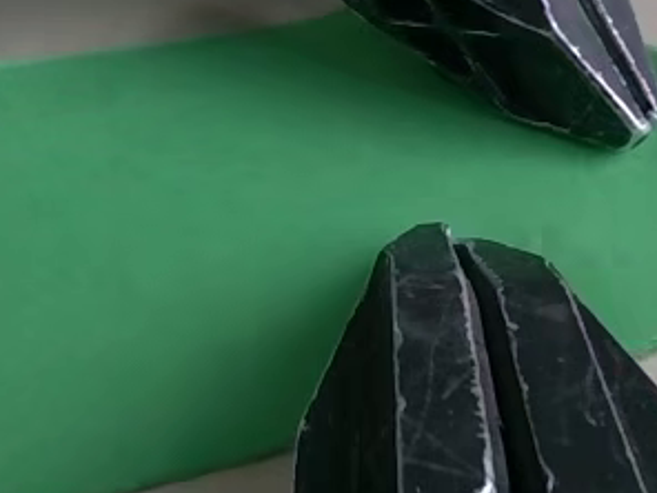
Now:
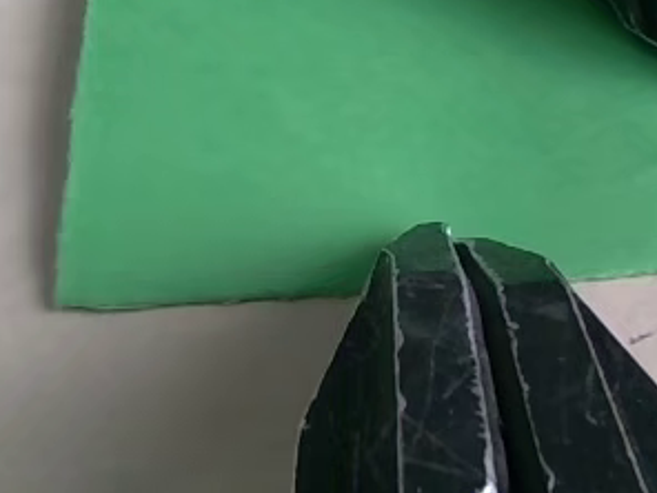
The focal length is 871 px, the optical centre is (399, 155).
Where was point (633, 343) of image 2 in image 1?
hidden
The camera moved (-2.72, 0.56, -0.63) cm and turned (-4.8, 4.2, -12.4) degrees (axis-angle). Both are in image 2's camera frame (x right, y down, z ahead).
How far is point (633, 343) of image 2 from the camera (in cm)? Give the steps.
Same point in image 1: hidden, so can't triangulate
Depth by eye ≈ 10.5 cm
